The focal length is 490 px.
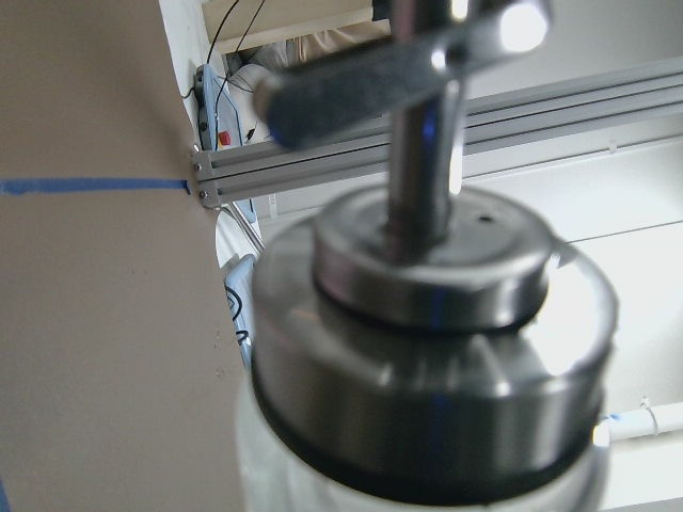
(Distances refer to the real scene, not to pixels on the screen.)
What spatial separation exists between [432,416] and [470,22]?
0.317 ft

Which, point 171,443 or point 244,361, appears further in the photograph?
point 244,361

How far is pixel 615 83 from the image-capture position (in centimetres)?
54.4

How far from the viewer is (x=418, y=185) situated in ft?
0.47

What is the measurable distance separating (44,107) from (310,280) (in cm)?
31.4

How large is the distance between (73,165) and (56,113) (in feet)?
0.13

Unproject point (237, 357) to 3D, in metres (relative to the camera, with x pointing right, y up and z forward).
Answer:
(-0.133, -0.130, 0.621)

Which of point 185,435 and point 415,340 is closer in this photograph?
point 415,340

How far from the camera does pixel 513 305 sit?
0.455 feet

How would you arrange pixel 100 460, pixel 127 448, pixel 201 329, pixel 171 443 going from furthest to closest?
pixel 201 329 → pixel 171 443 → pixel 127 448 → pixel 100 460

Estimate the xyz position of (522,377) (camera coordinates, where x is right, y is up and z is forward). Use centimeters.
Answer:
(4.7, -3.2, 12.9)

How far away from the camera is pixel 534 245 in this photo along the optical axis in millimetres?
154

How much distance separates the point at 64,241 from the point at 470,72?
1.042 feet

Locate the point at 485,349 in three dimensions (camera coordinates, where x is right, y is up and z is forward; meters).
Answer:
(0.038, -0.025, 0.132)

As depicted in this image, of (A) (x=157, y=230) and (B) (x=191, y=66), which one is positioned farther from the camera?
(B) (x=191, y=66)

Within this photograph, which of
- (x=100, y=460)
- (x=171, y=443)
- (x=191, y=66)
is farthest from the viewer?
(x=191, y=66)

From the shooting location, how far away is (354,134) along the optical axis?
22.48 inches

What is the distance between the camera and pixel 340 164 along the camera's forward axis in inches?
22.71

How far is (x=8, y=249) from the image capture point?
11.48 inches

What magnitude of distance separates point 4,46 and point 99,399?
0.815 feet

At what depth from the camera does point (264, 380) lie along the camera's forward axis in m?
0.15

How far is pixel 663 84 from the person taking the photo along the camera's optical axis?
0.54 m

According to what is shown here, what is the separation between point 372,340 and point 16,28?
1.220 ft
